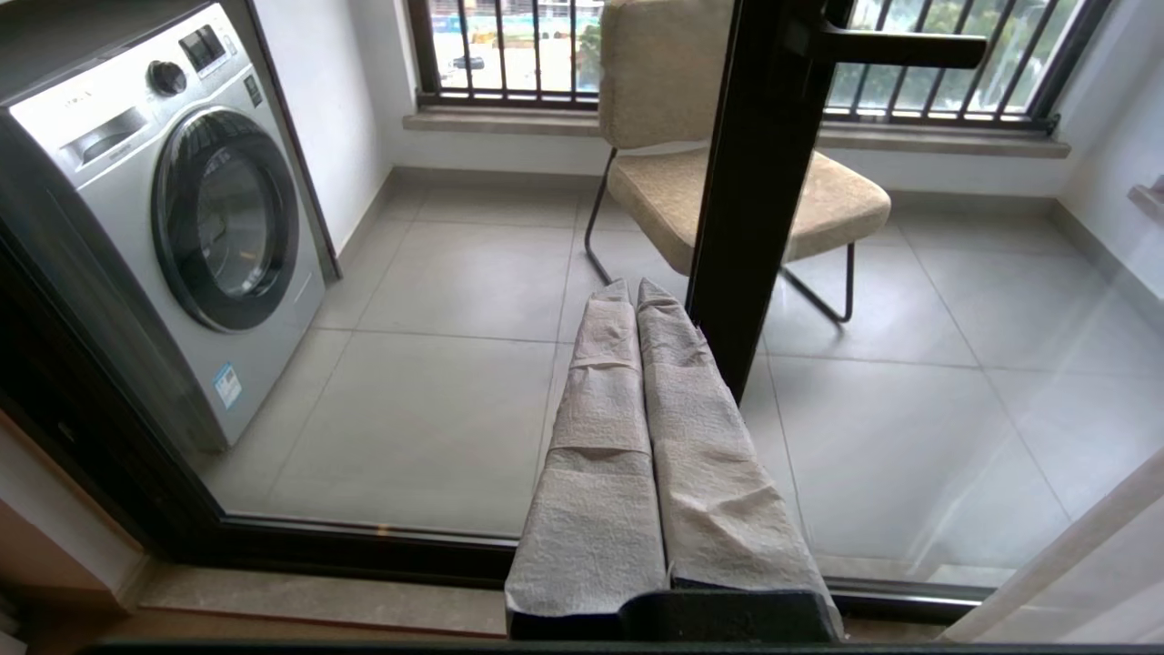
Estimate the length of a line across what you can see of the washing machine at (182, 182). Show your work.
Actual size ~ 69.8 cm
Edge pixels: (106, 48), (286, 363)
Size in pixels = sqrt((286 - 106)**2 + (363 - 48)**2) = 363 px
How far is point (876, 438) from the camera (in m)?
1.303
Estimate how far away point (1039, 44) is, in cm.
169.3
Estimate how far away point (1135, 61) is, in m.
1.598
